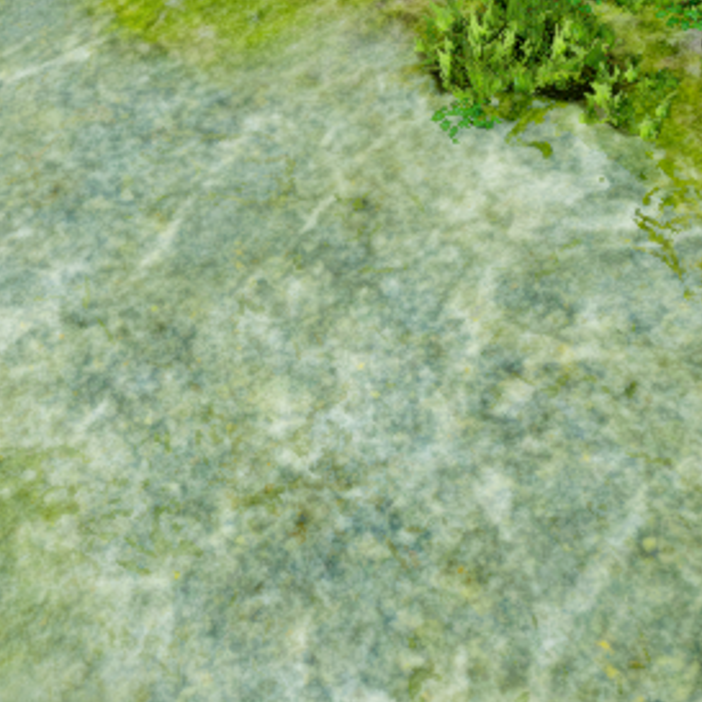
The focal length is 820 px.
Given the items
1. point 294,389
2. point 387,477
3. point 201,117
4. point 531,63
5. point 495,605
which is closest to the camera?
point 495,605

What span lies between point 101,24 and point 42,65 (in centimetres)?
86

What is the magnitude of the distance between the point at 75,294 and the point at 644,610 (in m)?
5.04

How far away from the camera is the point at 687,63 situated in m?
7.51

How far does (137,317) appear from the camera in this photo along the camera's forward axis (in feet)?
22.5

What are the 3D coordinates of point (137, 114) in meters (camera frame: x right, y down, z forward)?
(-2.20, -2.42, 8.26)

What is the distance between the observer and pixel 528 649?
199 inches

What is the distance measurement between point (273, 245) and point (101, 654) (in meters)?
3.56

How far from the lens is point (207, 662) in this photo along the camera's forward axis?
17.4ft

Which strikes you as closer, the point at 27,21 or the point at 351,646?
the point at 351,646

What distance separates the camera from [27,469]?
20.2 feet

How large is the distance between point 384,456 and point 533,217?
7.81 feet

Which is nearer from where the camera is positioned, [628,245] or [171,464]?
[171,464]

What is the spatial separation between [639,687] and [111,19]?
331 inches

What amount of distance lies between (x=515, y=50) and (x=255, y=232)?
2.95 metres

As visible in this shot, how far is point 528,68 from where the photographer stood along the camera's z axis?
24.8 ft

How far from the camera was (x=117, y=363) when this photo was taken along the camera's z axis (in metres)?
6.62

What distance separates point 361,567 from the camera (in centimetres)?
555

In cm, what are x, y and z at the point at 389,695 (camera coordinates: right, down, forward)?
(22, 209, 506)

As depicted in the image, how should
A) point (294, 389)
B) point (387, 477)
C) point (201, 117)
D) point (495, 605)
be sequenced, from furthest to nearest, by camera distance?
point (201, 117)
point (294, 389)
point (387, 477)
point (495, 605)

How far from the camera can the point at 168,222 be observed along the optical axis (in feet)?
24.4

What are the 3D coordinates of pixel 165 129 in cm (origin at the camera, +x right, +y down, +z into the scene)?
(-187, -221, 810)

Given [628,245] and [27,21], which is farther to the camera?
[27,21]
